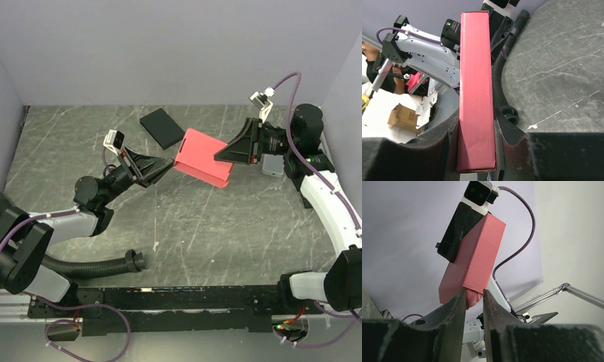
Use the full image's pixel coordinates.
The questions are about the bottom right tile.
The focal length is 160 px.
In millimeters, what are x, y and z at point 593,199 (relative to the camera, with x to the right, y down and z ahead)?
(707, -465, 1042)

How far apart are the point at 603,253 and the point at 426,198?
131.4 centimetres

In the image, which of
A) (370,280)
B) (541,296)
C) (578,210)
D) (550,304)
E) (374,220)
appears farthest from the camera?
(550,304)

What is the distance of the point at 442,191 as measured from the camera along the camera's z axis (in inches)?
25.82

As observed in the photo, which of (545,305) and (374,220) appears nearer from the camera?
(374,220)

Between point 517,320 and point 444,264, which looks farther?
point 444,264

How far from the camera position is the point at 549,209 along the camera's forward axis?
94.9 centimetres

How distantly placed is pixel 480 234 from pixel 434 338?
0.424 ft

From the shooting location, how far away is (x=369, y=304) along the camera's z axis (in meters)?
0.599

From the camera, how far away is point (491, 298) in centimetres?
11.5

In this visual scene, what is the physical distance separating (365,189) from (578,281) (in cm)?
139.1

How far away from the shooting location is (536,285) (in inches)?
42.11

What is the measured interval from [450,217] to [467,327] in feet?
1.483

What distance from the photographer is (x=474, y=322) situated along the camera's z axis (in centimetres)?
54.3

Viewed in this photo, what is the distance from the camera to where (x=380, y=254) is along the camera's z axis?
63.8 cm

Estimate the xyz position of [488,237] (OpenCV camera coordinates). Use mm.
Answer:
(6, -35, 167)

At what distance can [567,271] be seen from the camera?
117.2 cm

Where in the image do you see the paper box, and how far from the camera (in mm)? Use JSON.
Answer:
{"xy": [476, 256], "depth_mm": 158}
